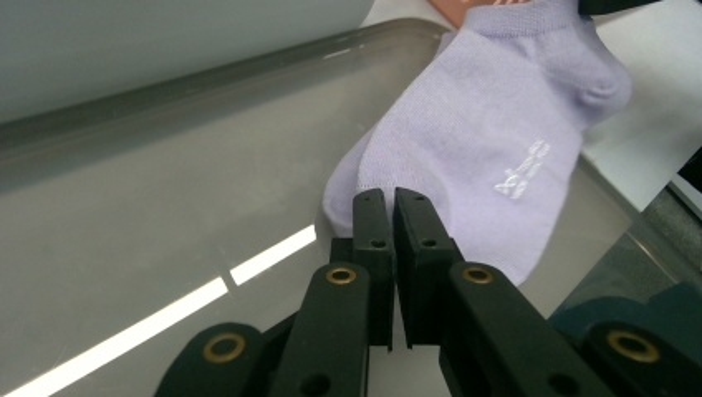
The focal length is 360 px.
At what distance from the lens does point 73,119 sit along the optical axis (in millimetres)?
133

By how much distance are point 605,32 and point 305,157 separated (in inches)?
11.19

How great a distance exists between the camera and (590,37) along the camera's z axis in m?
0.173

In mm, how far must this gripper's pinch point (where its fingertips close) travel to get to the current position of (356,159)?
23

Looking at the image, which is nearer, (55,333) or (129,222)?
(55,333)

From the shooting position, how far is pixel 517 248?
0.413 feet

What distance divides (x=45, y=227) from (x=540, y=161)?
18.4 centimetres

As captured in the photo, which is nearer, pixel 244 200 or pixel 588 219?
pixel 244 200

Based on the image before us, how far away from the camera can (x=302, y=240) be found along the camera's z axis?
13.5cm

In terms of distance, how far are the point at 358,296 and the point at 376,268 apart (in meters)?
0.014

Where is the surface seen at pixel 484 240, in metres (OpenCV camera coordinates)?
(0.046, 0.014, 0.124)

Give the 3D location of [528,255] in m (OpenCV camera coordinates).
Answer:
(0.062, 0.020, 0.125)

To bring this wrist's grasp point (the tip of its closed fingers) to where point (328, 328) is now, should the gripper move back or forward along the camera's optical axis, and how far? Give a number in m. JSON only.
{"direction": "back", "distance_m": 0.057}

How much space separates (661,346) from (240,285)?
0.356 feet

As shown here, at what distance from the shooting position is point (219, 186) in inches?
5.41

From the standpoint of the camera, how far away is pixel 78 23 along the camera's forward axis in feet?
0.358

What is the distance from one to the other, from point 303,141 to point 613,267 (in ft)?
0.513

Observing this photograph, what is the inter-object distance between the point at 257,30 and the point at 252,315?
118 millimetres

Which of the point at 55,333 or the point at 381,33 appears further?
the point at 381,33

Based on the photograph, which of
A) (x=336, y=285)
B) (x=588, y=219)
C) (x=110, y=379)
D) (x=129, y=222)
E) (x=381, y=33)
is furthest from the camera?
(x=381, y=33)

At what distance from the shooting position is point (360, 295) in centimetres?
6.4

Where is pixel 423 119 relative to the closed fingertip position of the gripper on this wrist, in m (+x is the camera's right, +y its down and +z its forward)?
(0.016, -0.036, 0.017)

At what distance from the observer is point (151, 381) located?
10.3 centimetres

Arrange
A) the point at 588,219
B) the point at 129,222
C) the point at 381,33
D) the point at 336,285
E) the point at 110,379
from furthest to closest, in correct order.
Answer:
the point at 381,33 > the point at 588,219 > the point at 129,222 > the point at 110,379 > the point at 336,285

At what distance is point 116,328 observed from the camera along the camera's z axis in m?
0.107

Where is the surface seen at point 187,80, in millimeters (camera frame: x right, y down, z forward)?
(-70, -51, 154)

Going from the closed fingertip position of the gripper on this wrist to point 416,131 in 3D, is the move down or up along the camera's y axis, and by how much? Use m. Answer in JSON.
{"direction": "up", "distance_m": 0.031}
